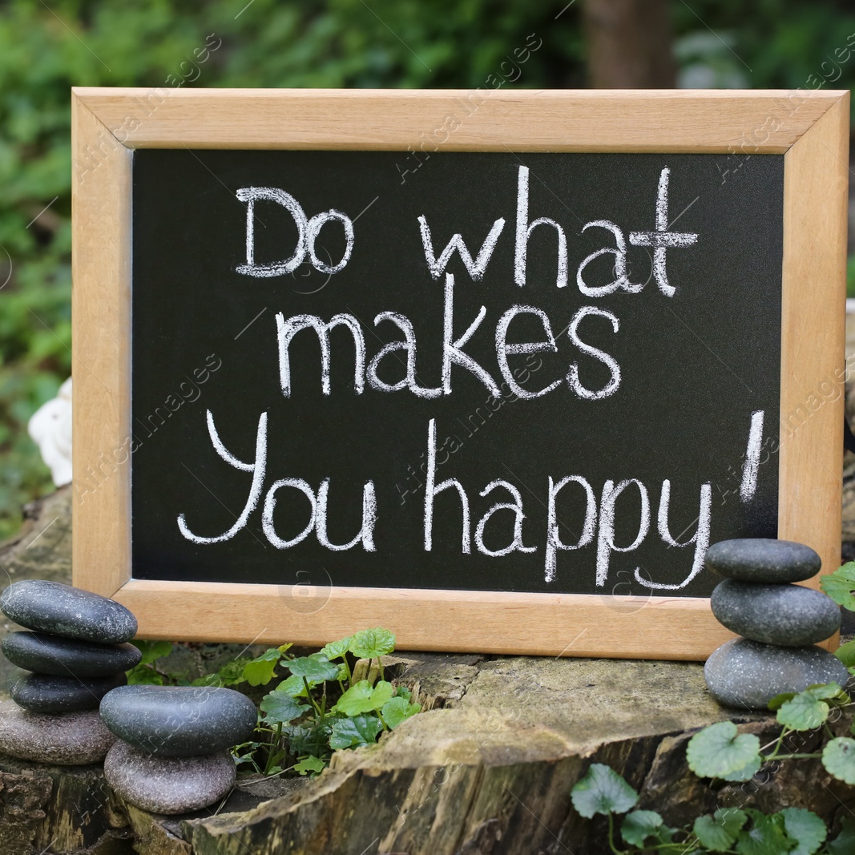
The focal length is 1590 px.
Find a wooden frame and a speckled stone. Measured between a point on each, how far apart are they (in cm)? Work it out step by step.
Wooden frame: pixel (463, 132), depth ≈ 70.2 cm
Speckled stone: pixel (179, 718), depth ≈ 62.7 cm
Difference across the image ≈ 27.0 cm
Depth difference = 70.2 - 62.7 = 7.5 cm
Total distance = √(difference across the image² + depth difference²) = √(27.0² + 7.5²) = 28.0 cm
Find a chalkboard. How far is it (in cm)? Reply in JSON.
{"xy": [450, 358], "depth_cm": 71.6}
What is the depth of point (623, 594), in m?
0.706
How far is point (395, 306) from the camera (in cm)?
71.7
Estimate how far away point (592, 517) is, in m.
0.710
